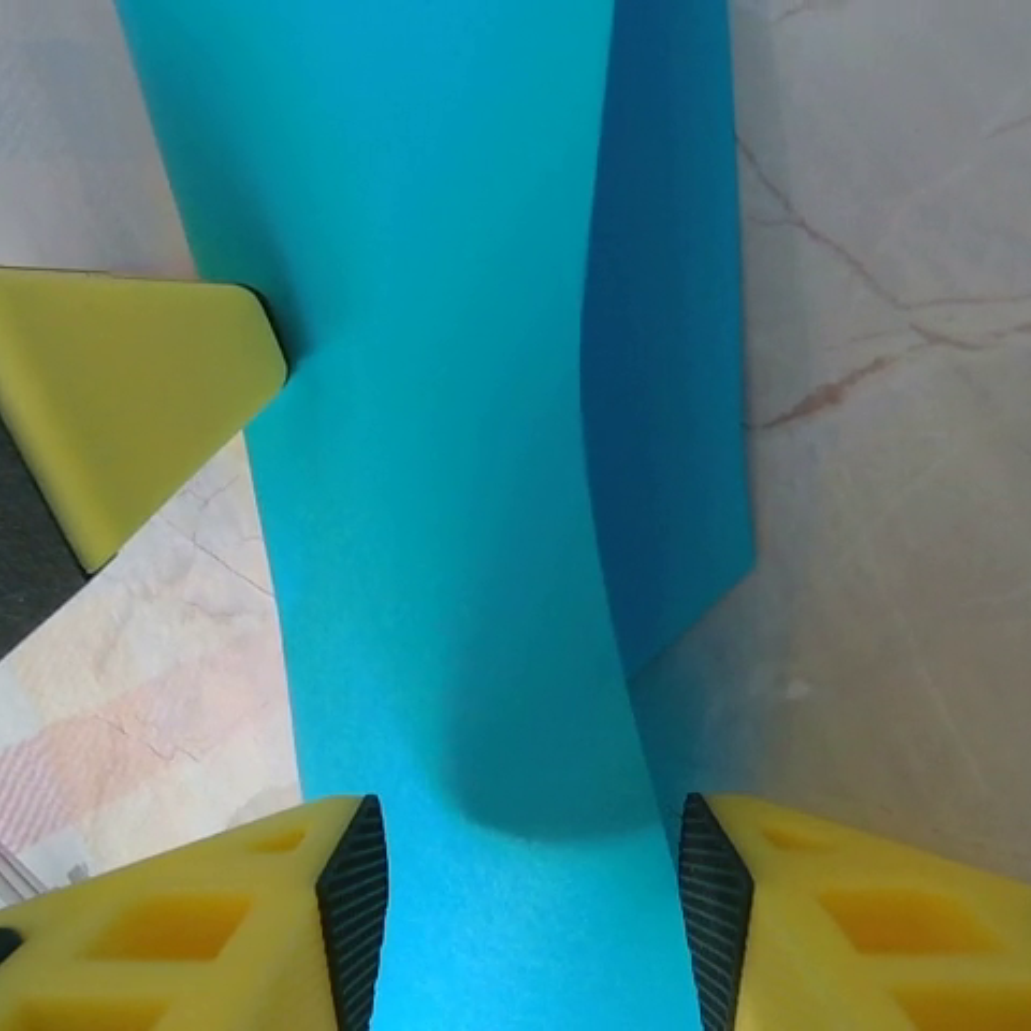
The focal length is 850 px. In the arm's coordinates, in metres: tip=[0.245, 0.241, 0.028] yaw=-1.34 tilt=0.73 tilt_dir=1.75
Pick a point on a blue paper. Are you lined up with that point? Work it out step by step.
Blue paper: pixel (664, 284)
Where the gripper would land if lowered vertically: (633, 749)
Offset right in the picture ≈ 0.002 m
Offset up in the picture ≈ 0.057 m
Picture right, in the arm's axes = (cos(yaw), sin(yaw)) = (cos(-1.34), sin(-1.34)) = (0.229, -0.973)
Picture up, in the arm's axes = (-sin(yaw), cos(yaw)) = (0.973, 0.229)
Move = offset right × picture right + offset up × picture up = 0.002 × (0.229, -0.973) + 0.057 × (0.973, 0.229) = (0.056, 0.011) m
New position = tip + move = (0.245, 0.241) + (0.056, 0.011) = (0.301, 0.252) m
Length of the move = √(0.056² + 0.011²) = 0.057 m
Lined up (within 0.02 m)? 0.057 ≥ 0.02, so no
